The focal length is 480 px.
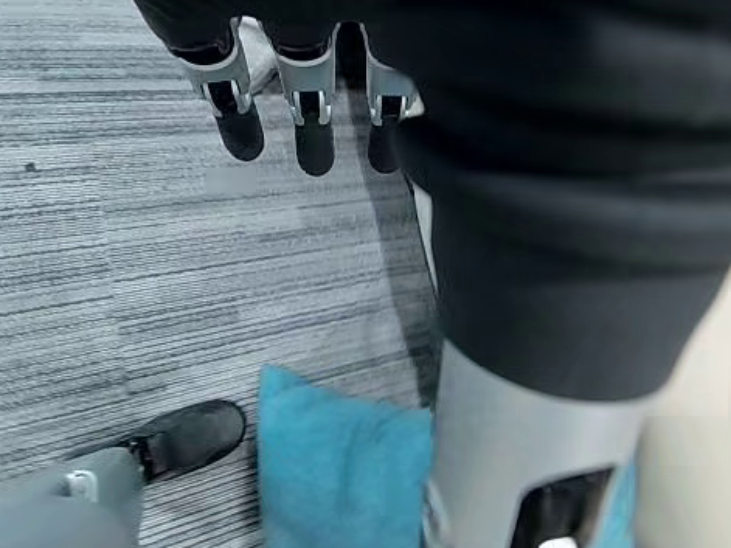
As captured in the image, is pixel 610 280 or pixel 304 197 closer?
pixel 610 280

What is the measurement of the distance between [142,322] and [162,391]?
81 millimetres

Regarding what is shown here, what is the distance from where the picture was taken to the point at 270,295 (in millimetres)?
584

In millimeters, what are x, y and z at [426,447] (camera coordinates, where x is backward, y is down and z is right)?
(-387, 137, 47)

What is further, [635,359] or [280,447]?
[280,447]

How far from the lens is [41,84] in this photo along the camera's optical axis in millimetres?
547

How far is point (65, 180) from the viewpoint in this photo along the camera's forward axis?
0.537 meters

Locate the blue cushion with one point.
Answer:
[340, 492]

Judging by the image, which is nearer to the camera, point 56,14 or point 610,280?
point 610,280

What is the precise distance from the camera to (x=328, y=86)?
0.559 ft

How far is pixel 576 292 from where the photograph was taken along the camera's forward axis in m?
0.062

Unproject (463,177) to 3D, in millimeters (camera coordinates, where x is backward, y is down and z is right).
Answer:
(-62, -12, 12)

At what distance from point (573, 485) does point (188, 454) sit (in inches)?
20.12

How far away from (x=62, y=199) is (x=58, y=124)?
0.091 meters

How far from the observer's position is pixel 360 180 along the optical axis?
66.0cm

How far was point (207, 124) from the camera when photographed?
1.986 feet

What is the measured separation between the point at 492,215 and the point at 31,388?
57.5 cm

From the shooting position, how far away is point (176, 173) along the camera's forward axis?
0.580 meters
